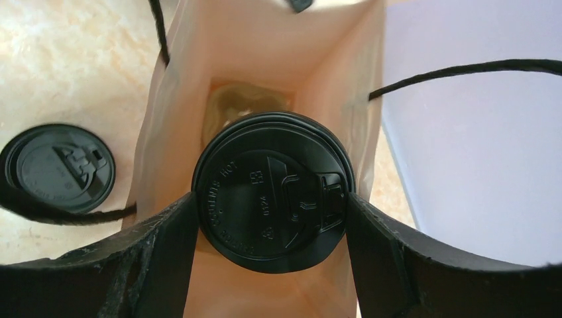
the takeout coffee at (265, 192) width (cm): 7.7
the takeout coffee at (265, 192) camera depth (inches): 5.5
